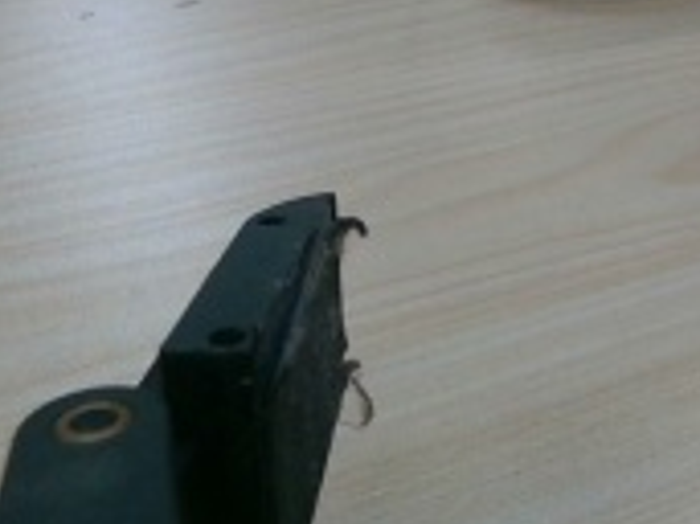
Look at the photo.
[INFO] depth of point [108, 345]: 0.19m
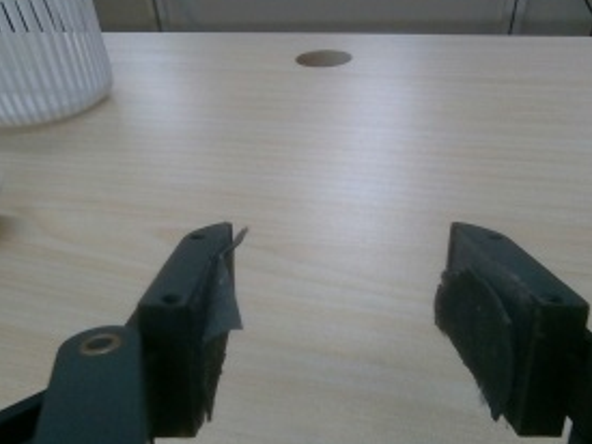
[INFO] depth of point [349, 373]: 0.15m
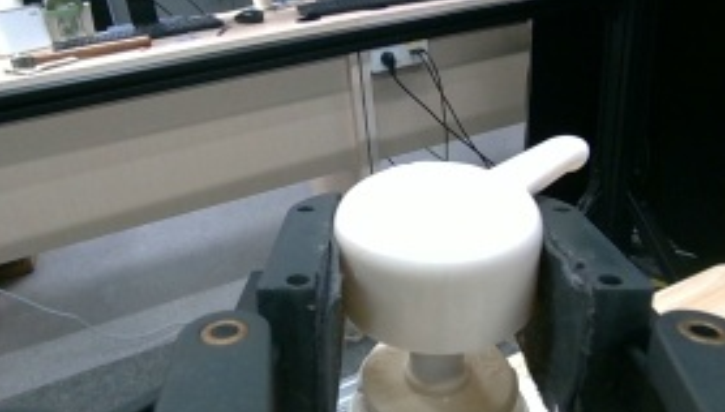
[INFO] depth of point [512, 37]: 1.67m
